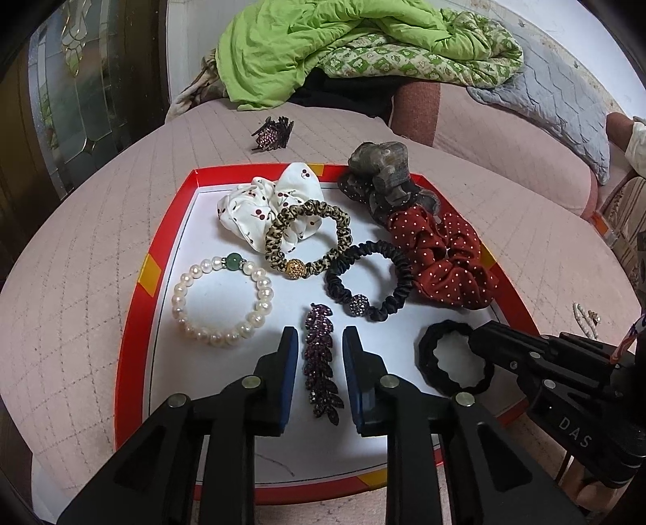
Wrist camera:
1. Would you mind estimating how wide the black satin scrunchie seen at x=359, y=305 is? Answer in a sentence.
Side to side, the width of the black satin scrunchie seen at x=359, y=305 is about 2.2 in.
2. whats closer to the camera the red-rimmed tray seen at x=142, y=385 or the red dotted scrunchie seen at x=443, y=252
Answer in a sentence.
In this photo, of the red-rimmed tray seen at x=142, y=385 and the red dotted scrunchie seen at x=443, y=252, the one closer to the camera is the red-rimmed tray.
3. How far from the camera would you say the black satin scrunchie seen at x=359, y=305 is? Answer in a sentence.
The depth of the black satin scrunchie seen at x=359, y=305 is 5.9 in.
